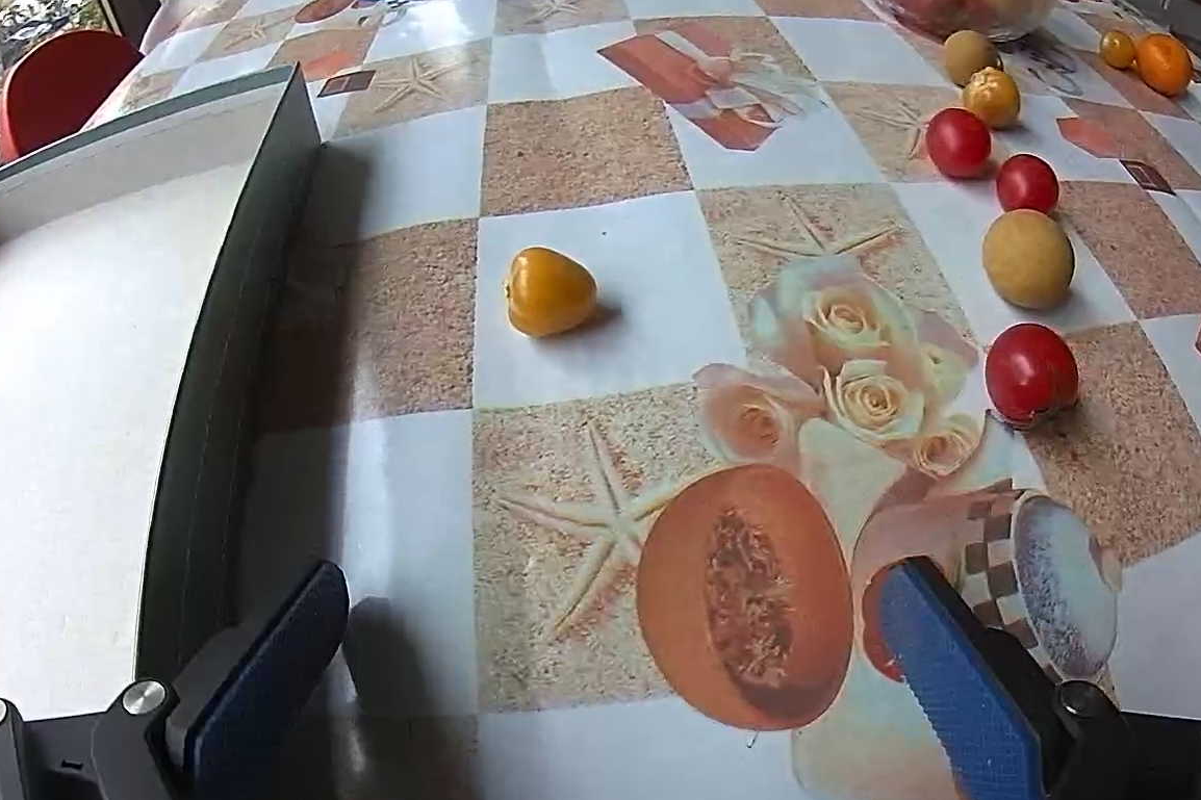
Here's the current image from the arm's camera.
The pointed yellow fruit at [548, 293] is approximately 0.8 inches in width.
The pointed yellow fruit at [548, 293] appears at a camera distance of 5.6 inches.
